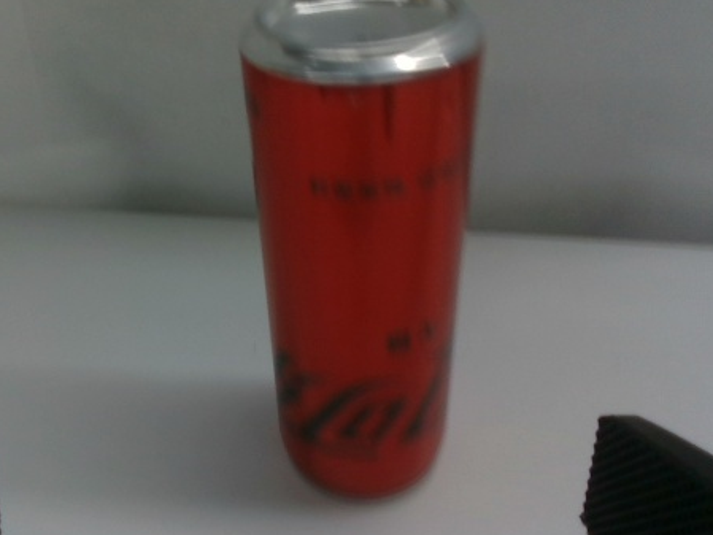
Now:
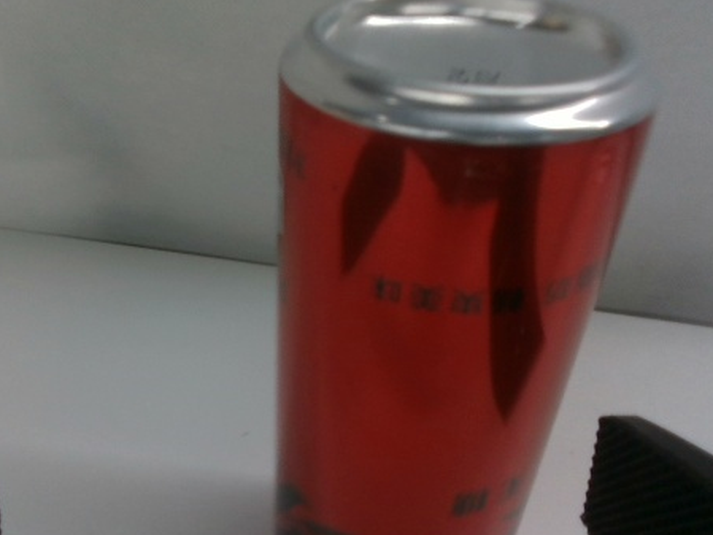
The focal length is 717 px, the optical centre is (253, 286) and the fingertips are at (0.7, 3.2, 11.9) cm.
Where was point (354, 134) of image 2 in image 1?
[290, 86]
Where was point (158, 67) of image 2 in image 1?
[161, 57]
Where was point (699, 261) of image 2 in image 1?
[628, 191]
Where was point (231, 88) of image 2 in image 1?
[221, 70]
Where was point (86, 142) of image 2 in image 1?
[108, 126]
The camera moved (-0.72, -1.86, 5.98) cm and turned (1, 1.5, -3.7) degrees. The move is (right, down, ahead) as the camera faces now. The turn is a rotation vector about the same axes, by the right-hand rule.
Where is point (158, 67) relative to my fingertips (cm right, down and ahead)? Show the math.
Same point in image 1: (161, 57)
Lens distortion: small
Without the rotation = (161, 57) rotated by (-1, -1.5, 3.7) degrees = (157, 64)
Parallax in y = 64 - 67 = -3 px, too small to triangulate
Depth by eye ~ 28.7 cm
Right of the camera = (x - centre x) * depth / focal length = (158 - 253) * 28.7 / 717 = -3.8 cm
Down from the camera = (y - centre y) * depth / focal length = (67 - 286) * 28.7 / 717 = -8.8 cm
From the fingertips = (right, down, depth) - fingertips = (-3.8, -8.8, 28.7) - (0.7, 3.2, 11.9) = (-4.5, -12.0, 16.8) cm
Between the fingers? no
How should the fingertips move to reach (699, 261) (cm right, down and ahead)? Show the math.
Same point in image 1: (628, 191)
Lens distortion: small
Without the rotation = (628, 191) rotated by (-1, -1.5, 3.7) degrees = (609, 228)
Parallax in x = 609 - 699 = -90 px
Pixels from centre = 609 - 253 = 356 px
Depth = (focal length * move right - pixels from centre * move ahead) / parallax = (717 * (-0.72) - 356 * 5.98) / (-90) = (-516.24 - 2128.88) / (-90) = -2645.12 / (-90) = 29.4 cm
Right of the camera = (x - centre x) * depth / focal length = (699 - 253) * 29.4 / 717 = 18.3 cm
Down from the camera = (y - centre y) * depth / focal length = (261 - 286) * 29.4 / 717 = -1.0 cm
From the fingertips = (right, down, depth) - fingertips = (18.3, -1.0, 29.4) - (0.7, 3.2, 11.9) = (17.6, -4.2, 17.5) cm
Between the fingers? no
